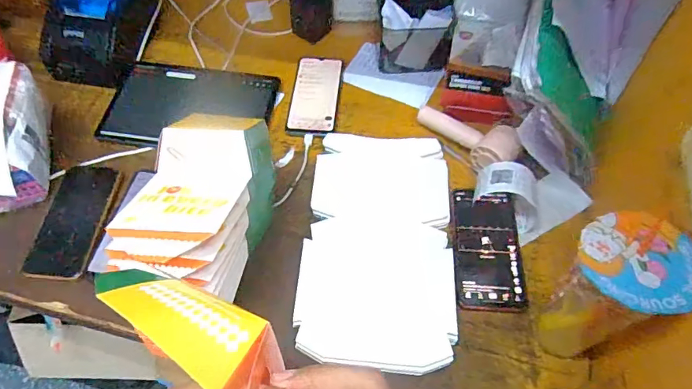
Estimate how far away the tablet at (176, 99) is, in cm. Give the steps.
Edge pixels: (111, 100), (270, 117)
True size parallel to the image plane ≈ 24.8 cm
Apparent size = √((270 − 111)² + (117 − 100)²) = 160 px
Focal length ≈ 450 px
Distance from the camera = focal length × true size ÷ apparent size = 450 × 24.8 ÷ 160 = 69.8 cm
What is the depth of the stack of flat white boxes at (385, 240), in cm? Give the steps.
Edge pixels: (374, 138), (376, 369)
True size parallel to the image plane ≈ 29.2 cm
Apparent size = √((376 − 374)² + (369 − 138)²) = 231 px
Distance from the camera = focal length × true size ÷ apparent size = 450 × 29.2 ÷ 231 = 56.9 cm
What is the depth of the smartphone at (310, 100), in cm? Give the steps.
Edge pixels: (316, 57), (305, 134)
True size parallel to the image plane ≈ 12.0 cm
Apparent size = √((316 − 305)² + (134 − 57)²) = 78 px
Distance from the camera = focal length × true size ÷ apparent size = 450 × 12.0 ÷ 78 = 69.2 cm
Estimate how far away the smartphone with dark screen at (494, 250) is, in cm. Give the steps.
Edge pixels: (484, 195), (492, 310)
True size parallel to the image plane ≈ 14.1 cm
Apparent size = √((492 − 484)² + (310 − 195)²) = 115 px
Distance from the camera = focal length × true size ÷ apparent size = 450 × 14.1 ÷ 115 = 55.2 cm
